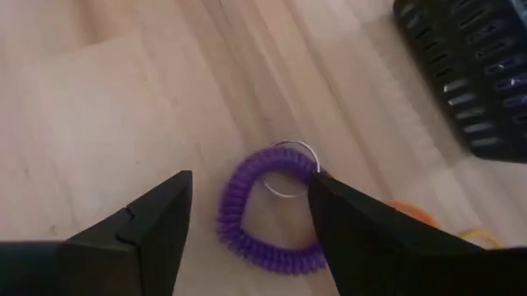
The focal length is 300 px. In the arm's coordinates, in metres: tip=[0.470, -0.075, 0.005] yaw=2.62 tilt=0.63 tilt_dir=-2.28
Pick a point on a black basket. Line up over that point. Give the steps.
Black basket: at (459, 12)
Going straight down, the gripper lands at: (254, 182)
Gap right in the image: about 0.074 m
Gap up in the image: about 0.062 m
Image right, in the arm's axes = (cos(yaw), sin(yaw)) = (cos(2.62), sin(2.62)) = (-0.867, 0.498)
Image up, in the arm's axes = (-sin(yaw), cos(yaw)) = (-0.498, -0.867)
Move = gap right * image right + gap up * image up = 0.074 * (-0.867, 0.498) + 0.062 * (-0.498, -0.867) = (-0.095, -0.017) m
Goal = tip + move = (0.470, -0.075) + (-0.095, -0.017) = (0.375, -0.092) m
Distance to move = sqrt((-0.095)^2 + (-0.017)^2) = 0.097 m
Lined up before the move (within 0.02 m)? 0.097 >= 0.02, so no
